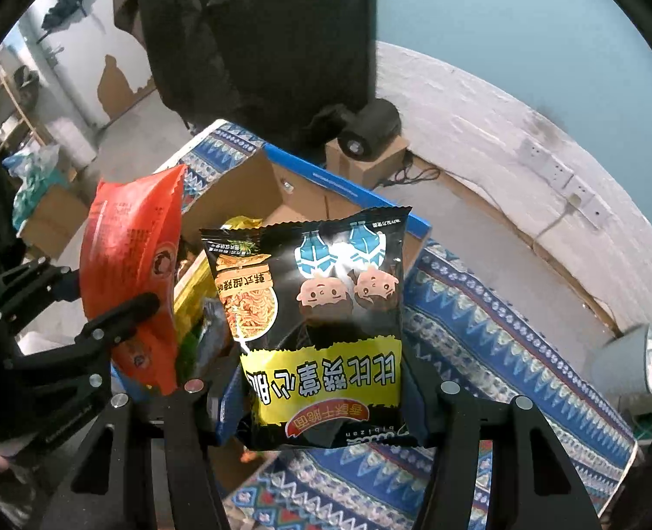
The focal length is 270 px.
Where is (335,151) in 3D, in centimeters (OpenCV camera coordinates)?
(3.2, -35.5, 78.4)

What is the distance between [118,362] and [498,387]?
380 millimetres

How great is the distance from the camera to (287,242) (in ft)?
0.333

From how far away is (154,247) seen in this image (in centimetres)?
12.4

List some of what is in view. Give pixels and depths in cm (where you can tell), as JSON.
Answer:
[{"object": "blue patterned cloth", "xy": [485, 335], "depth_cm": 27.6}, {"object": "orange bag", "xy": [130, 266], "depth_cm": 11.7}, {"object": "white lamp", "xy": [631, 361]}]

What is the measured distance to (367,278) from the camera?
0.097 m

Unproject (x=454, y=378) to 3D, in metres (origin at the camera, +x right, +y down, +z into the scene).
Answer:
(0.148, 0.129, 0.260)

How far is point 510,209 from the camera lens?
0.710 m

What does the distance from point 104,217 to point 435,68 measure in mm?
805

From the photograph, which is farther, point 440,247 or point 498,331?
point 440,247

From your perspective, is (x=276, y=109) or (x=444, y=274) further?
(x=276, y=109)

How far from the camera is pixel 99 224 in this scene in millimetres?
111

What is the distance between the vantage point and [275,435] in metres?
0.083

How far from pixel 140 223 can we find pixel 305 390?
11.6 cm

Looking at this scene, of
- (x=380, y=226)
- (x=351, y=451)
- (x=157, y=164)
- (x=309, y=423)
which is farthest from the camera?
(x=157, y=164)

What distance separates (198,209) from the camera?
0.273 meters

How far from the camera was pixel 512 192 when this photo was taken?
659mm

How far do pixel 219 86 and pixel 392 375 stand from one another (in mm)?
621
